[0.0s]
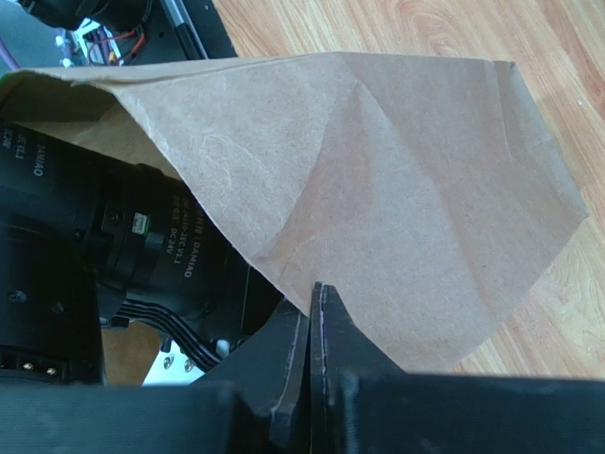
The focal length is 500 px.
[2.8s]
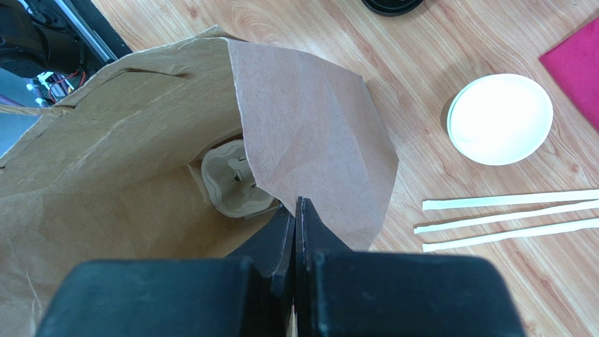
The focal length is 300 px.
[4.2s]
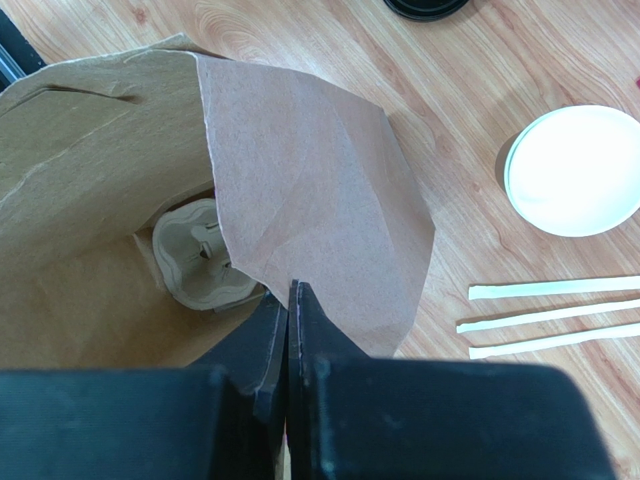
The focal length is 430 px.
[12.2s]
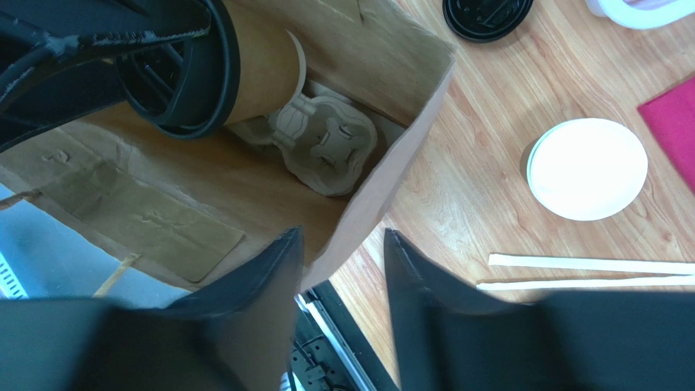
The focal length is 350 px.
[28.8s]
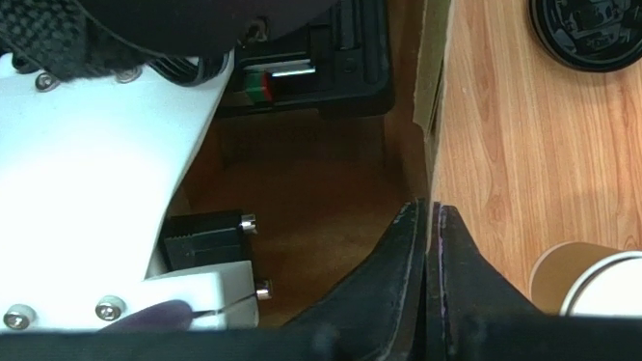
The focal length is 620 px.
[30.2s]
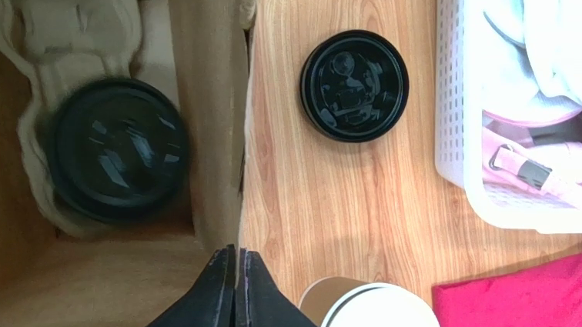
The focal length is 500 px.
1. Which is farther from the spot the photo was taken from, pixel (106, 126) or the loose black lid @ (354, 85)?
The loose black lid @ (354, 85).
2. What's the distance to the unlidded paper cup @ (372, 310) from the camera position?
Roughly 34.1 cm.
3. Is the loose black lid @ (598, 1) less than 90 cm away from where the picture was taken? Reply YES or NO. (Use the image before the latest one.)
YES.
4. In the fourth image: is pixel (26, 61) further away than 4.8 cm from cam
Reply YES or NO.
YES.
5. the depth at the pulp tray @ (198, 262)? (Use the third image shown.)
Roughly 44.6 cm.
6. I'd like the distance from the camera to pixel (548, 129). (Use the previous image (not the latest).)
Roughly 41.2 cm.
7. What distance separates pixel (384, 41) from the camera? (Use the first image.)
Roughly 46.1 cm.
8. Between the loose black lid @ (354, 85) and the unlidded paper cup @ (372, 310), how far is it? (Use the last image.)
Roughly 19.1 cm.
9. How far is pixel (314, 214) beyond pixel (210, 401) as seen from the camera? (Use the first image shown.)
Roughly 11.5 cm.
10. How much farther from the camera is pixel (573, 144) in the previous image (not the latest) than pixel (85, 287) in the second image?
38.1 cm.
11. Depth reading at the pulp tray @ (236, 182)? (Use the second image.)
Roughly 45.8 cm.
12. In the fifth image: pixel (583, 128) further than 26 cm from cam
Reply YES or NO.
YES.
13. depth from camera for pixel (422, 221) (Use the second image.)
Roughly 42.8 cm.
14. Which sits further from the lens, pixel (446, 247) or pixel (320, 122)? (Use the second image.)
Pixel (446, 247).
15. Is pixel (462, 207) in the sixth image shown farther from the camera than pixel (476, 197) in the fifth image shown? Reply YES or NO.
YES.
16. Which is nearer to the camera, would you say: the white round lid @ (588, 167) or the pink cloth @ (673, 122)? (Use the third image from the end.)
The white round lid.
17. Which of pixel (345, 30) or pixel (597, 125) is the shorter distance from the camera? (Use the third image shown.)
Pixel (597, 125).
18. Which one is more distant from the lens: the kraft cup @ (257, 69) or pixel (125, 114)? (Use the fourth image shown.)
Pixel (125, 114).
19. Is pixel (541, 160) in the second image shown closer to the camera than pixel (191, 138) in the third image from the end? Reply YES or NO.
NO.
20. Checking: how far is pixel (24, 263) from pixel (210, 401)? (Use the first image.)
Roughly 11.6 cm.
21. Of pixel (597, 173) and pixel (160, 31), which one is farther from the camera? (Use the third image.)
Pixel (160, 31).
